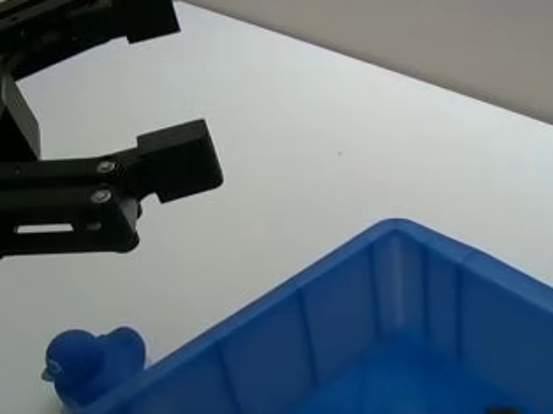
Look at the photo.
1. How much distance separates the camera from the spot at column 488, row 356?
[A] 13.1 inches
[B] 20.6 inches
[A]
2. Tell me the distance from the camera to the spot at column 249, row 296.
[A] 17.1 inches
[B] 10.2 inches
[A]
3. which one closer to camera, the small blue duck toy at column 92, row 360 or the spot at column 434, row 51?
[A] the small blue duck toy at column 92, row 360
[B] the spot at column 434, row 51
[A]
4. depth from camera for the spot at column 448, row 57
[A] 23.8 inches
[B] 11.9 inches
[A]
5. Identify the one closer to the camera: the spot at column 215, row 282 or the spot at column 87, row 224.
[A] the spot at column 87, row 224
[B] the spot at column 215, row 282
[A]
